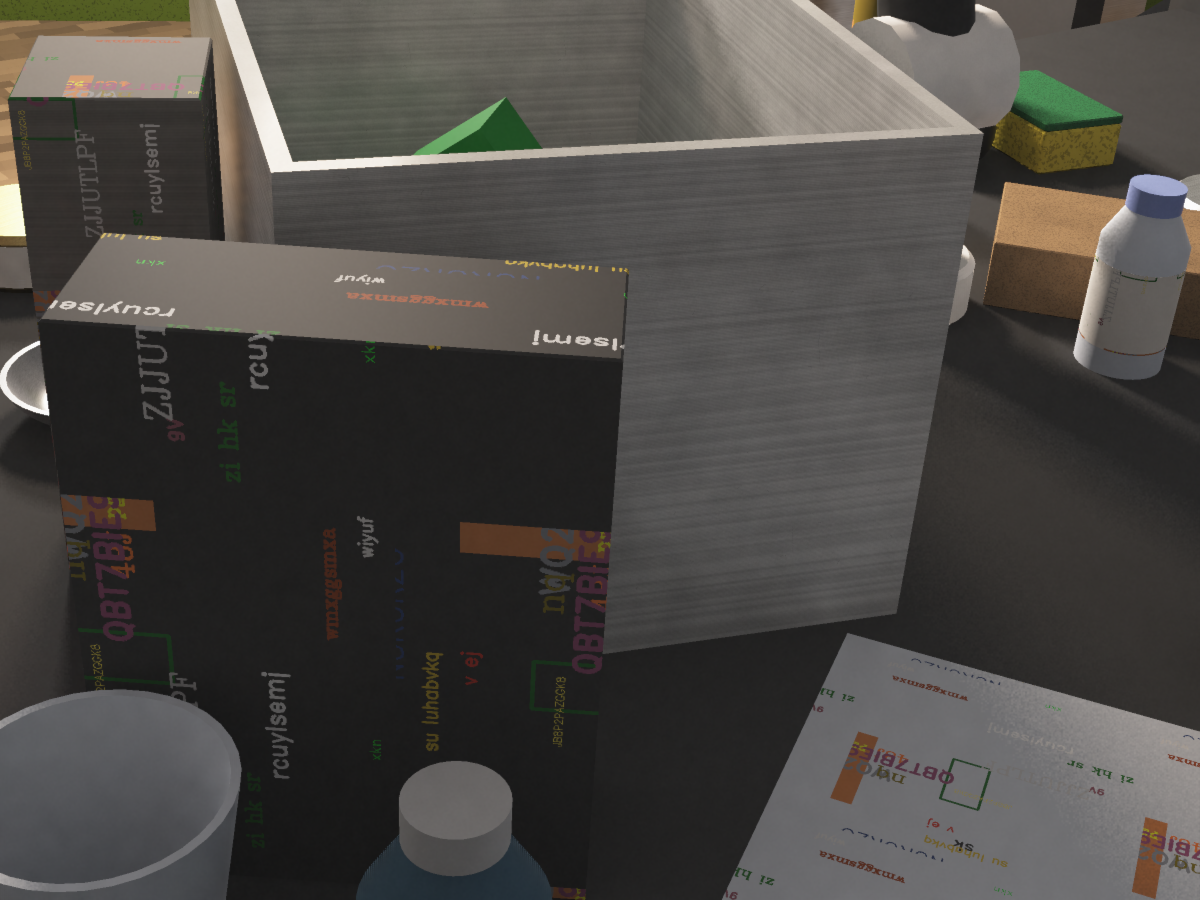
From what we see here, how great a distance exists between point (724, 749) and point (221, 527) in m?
0.237

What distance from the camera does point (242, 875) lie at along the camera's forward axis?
0.579 metres

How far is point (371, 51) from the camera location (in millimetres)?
920

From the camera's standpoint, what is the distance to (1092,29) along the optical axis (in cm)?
151.4

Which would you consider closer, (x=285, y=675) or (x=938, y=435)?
(x=285, y=675)

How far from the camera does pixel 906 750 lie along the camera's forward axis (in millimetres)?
655

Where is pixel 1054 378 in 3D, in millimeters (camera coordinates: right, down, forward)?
(252, -40, 930)

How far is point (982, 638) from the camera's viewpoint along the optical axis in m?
0.720

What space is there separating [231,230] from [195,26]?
6.33 inches

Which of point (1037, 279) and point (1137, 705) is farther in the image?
point (1037, 279)

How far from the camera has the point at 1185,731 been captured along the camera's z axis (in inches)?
26.54

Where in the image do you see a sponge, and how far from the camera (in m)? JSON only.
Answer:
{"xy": [1057, 127], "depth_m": 1.179}

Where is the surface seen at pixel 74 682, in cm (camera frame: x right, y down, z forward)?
(-20.7, 9.2, 66.2)

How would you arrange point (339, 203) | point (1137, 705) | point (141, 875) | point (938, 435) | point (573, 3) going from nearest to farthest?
point (141, 875) → point (339, 203) → point (1137, 705) → point (938, 435) → point (573, 3)

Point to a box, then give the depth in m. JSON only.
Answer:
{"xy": [347, 523], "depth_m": 0.501}

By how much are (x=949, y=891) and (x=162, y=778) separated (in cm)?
27.3

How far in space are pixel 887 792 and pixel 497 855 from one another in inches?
9.26

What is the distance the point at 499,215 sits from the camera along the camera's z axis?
58.0 centimetres

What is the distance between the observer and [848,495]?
690 mm
